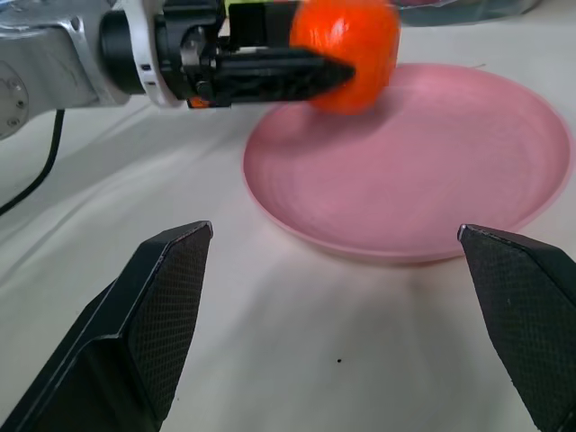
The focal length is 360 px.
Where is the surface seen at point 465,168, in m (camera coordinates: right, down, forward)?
(0.115, -0.029, 0.221)

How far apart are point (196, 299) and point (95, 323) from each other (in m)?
0.03

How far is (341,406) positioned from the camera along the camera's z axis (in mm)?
145

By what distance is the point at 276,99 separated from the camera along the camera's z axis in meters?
0.21

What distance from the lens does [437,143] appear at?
0.795ft

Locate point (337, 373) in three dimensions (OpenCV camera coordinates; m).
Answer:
(0.024, 0.070, 0.155)

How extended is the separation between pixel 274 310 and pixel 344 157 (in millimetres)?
121

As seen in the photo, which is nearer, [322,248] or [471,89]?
[322,248]

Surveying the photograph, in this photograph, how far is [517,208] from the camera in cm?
19.3

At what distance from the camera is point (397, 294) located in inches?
6.92

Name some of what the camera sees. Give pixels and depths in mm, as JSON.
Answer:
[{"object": "fruit", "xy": [347, 49], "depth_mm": 202}]

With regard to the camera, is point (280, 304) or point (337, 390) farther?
point (280, 304)

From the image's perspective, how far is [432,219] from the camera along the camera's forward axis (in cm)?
19.9

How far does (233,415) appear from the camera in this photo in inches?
5.92

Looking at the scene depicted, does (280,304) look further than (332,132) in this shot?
No

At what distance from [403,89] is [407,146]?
0.220 feet

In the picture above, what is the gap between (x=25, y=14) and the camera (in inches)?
7.45

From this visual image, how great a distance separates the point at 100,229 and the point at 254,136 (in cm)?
13.3
